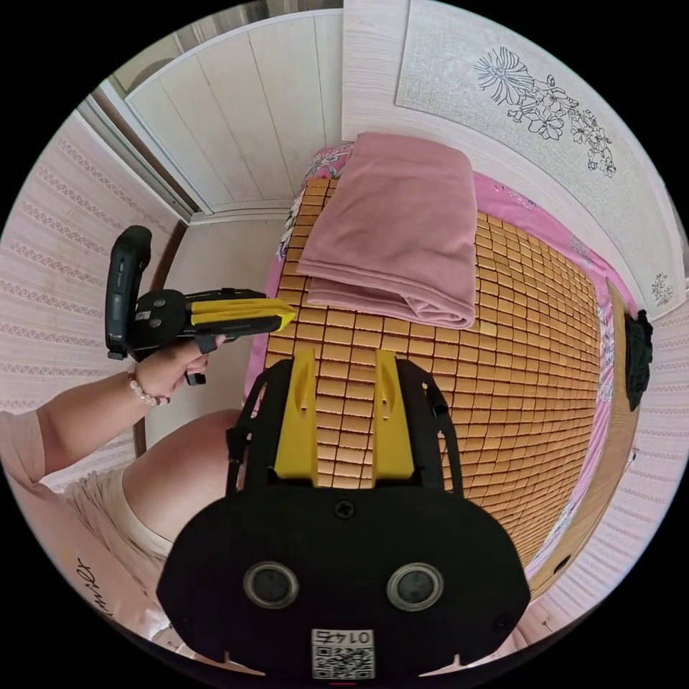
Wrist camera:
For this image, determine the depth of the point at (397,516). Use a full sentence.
The distance from the camera to the point at (397,516) is 42 mm.
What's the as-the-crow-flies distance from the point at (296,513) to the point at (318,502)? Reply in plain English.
Straight-line distance, the point at (296,513) to the point at (318,502): 7 mm.
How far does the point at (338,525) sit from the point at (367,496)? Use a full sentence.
The estimated distance from the point at (338,525) to the point at (367,496) is 11 mm.
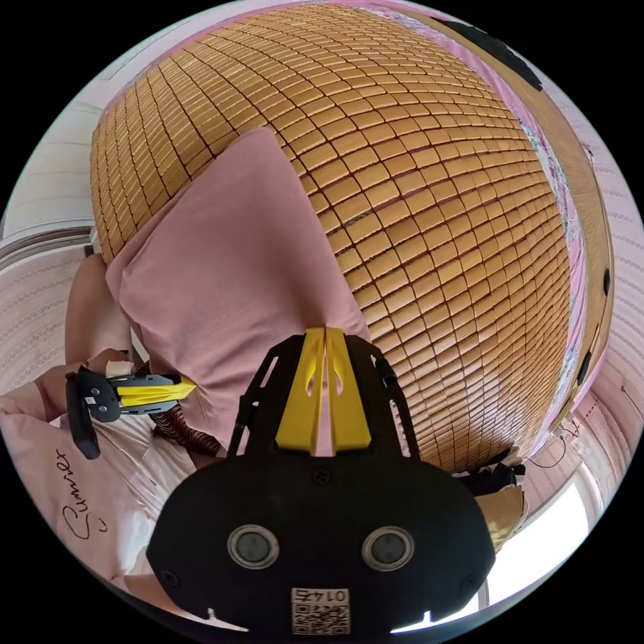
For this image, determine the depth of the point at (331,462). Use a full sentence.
The distance from the camera to the point at (331,462) is 48 mm.
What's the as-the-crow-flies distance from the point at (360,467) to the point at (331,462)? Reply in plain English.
Straight-line distance, the point at (360,467) to the point at (331,462): 9 mm.
